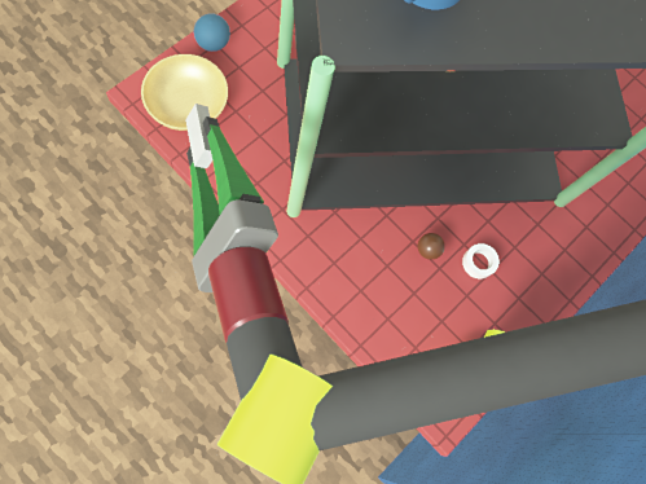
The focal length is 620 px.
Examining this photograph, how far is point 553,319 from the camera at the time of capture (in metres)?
0.925

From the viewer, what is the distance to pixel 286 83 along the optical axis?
0.978 m

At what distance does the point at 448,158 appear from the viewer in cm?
97.2

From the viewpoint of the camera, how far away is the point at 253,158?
94.6 cm

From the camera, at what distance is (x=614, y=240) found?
97.5 centimetres

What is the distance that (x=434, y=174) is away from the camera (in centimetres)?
96.1

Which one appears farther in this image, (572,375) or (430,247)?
(430,247)

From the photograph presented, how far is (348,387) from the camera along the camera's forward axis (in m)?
0.414

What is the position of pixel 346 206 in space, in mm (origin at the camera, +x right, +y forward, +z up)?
(35, 929, 53)

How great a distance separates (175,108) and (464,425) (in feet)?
2.070

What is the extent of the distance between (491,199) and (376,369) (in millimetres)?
601

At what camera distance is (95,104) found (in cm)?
178.3

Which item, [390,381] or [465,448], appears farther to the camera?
[465,448]

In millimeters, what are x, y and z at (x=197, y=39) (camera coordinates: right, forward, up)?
(-195, 957, 315)

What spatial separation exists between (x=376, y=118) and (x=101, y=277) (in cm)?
112.0

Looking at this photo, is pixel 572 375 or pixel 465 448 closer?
pixel 572 375

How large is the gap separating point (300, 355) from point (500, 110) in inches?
39.82
